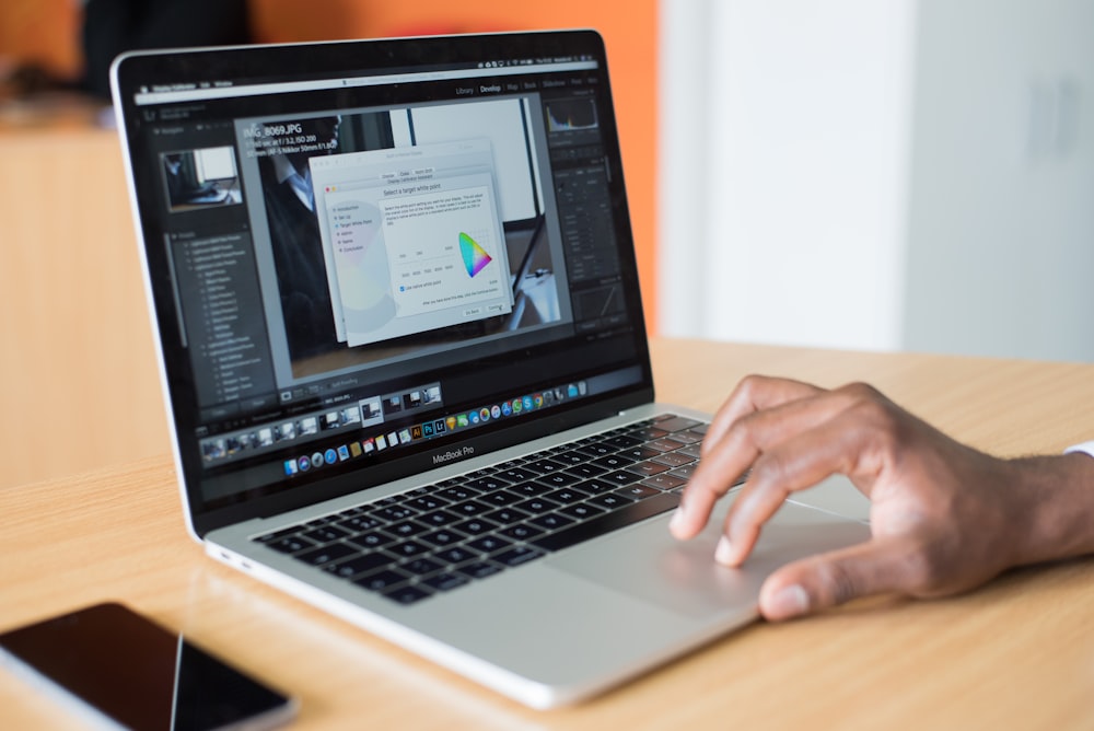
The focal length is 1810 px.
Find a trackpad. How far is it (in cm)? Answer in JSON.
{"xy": [697, 566], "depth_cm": 72.3}
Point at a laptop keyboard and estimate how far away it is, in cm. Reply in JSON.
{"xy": [500, 512], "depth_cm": 77.2}
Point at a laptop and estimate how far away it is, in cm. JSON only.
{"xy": [429, 354], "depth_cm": 85.5}
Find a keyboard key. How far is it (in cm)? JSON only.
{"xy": [607, 522], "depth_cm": 76.4}
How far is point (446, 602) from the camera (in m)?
0.686
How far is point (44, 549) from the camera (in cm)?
77.1
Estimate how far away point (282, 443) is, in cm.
79.3
